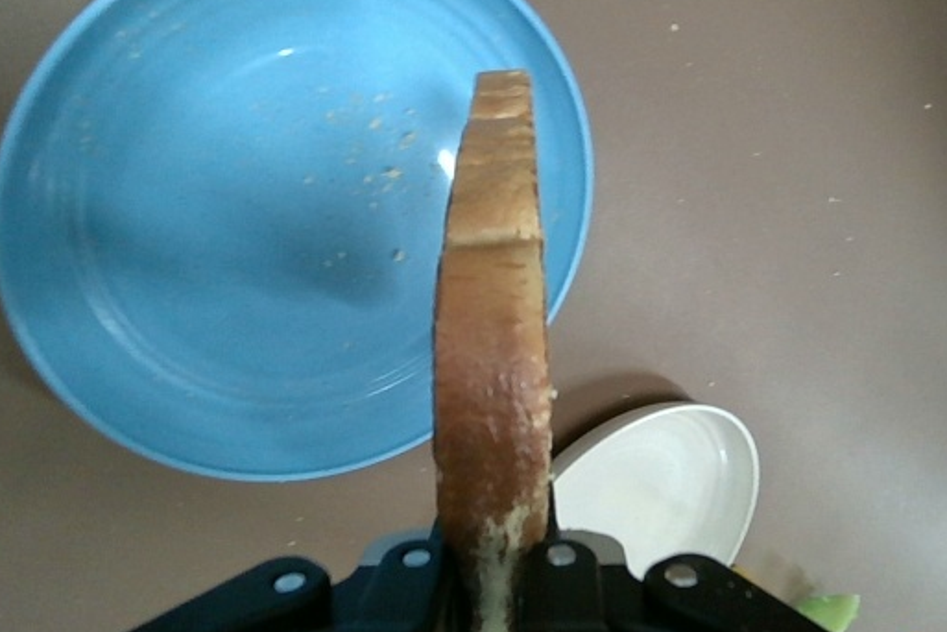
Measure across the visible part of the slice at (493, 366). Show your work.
Real size ~ 1.8 cm
Endpoints: (436, 366), (547, 366)
Size in the image = 547 - 436 = 111 px
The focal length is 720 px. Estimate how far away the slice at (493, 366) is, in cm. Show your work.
Distance = focal length * real size / size in the image = 720 * 1.8 / 111 = 11.7 cm
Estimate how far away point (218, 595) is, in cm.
10.6
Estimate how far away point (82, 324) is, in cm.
22.0
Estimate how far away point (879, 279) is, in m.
0.505
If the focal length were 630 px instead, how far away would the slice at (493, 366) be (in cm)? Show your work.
Distance = focal length * real size / size in the image = 630 * 1.8 / 111 = 10.2 cm
